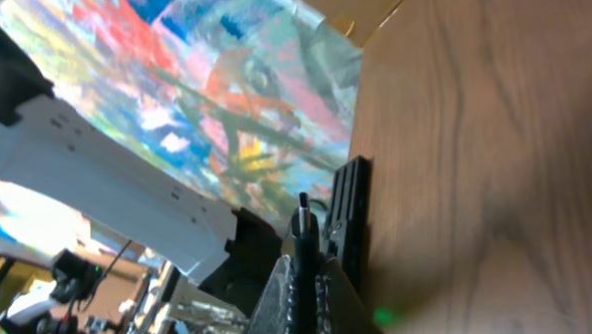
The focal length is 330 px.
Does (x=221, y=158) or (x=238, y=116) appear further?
(x=221, y=158)

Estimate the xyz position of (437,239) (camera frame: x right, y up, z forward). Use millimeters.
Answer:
(135, -69, 311)

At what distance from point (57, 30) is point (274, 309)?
1199 millimetres

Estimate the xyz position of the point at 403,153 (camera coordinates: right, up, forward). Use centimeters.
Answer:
(13.8, 1.7, 41.8)

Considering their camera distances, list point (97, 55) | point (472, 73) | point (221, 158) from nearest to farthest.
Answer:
1. point (472, 73)
2. point (97, 55)
3. point (221, 158)

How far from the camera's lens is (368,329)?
0.060 metres

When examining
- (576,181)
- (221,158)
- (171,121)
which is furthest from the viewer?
(221,158)

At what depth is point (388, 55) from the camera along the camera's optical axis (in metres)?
0.586

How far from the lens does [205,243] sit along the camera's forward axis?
0.316m

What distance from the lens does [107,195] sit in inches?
10.64

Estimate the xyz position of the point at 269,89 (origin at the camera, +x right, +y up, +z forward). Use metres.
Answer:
(-0.075, 0.223, 0.935)

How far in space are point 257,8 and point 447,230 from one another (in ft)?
2.144

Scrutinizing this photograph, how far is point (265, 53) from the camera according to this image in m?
0.837

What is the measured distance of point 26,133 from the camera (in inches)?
9.22

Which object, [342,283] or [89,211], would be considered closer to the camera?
[342,283]

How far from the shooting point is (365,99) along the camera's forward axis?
1.935 ft

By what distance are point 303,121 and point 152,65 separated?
481 millimetres

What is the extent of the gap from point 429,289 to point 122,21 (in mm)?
958

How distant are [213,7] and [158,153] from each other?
0.782 meters

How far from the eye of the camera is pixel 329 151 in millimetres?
1085

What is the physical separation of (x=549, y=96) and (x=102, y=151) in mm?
380

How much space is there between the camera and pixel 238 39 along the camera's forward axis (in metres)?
0.823

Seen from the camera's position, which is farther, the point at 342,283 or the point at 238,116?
the point at 238,116
